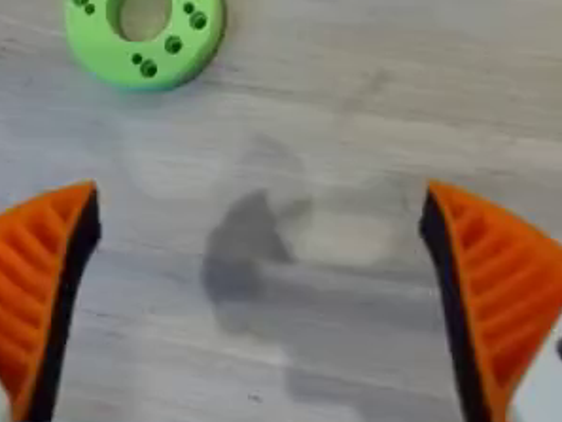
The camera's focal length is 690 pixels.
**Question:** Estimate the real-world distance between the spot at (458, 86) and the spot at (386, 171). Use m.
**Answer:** about 0.063 m

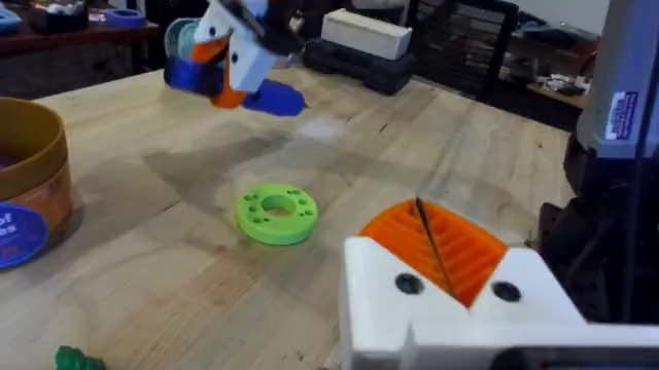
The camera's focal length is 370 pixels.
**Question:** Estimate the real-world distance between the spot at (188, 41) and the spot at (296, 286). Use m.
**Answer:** about 0.541 m

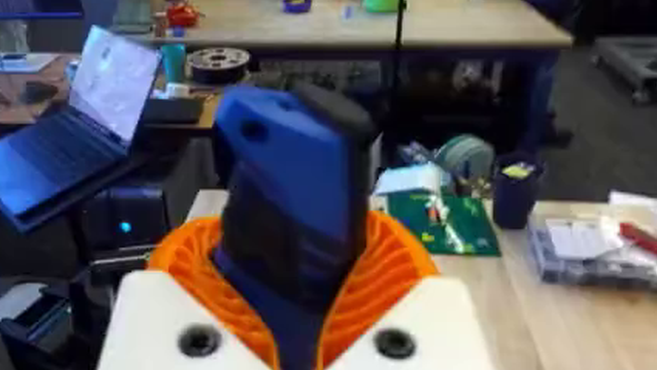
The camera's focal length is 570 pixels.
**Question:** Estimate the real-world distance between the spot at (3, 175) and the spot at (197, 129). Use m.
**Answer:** about 0.513 m

